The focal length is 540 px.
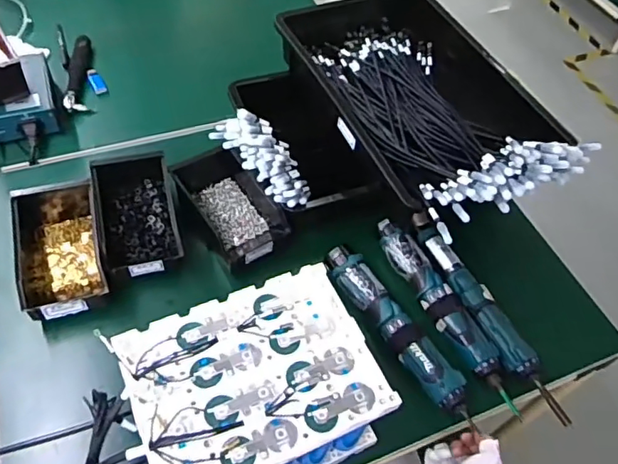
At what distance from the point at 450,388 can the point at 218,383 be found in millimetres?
295

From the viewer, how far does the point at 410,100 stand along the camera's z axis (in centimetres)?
85.2

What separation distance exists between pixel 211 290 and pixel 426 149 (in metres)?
0.371

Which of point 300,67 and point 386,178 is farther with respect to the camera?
point 300,67

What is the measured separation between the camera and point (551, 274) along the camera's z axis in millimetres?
809

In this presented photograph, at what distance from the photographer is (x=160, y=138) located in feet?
2.662

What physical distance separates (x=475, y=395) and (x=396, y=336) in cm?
12.4

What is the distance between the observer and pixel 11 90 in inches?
32.97

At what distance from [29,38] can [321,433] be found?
3.037 feet

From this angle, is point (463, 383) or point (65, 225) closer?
point (463, 383)

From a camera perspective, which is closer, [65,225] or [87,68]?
[65,225]

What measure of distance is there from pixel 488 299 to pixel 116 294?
0.497 meters

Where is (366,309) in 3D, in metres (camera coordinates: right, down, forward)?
(0.077, 0.105, 0.725)

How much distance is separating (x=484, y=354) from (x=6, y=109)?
791 millimetres

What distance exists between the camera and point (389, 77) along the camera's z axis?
2.913 feet

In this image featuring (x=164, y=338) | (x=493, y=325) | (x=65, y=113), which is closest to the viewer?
(x=164, y=338)

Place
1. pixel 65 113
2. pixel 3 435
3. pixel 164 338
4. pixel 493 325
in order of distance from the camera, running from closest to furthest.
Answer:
pixel 164 338
pixel 3 435
pixel 493 325
pixel 65 113

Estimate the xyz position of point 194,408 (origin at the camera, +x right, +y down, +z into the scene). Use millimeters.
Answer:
(-108, 167, 508)

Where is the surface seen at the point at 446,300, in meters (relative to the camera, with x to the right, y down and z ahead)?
(0.185, 0.092, 0.722)

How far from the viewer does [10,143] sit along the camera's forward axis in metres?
0.850

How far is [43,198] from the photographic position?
0.764 m

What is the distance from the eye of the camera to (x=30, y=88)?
0.873 m

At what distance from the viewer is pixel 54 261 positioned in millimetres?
746
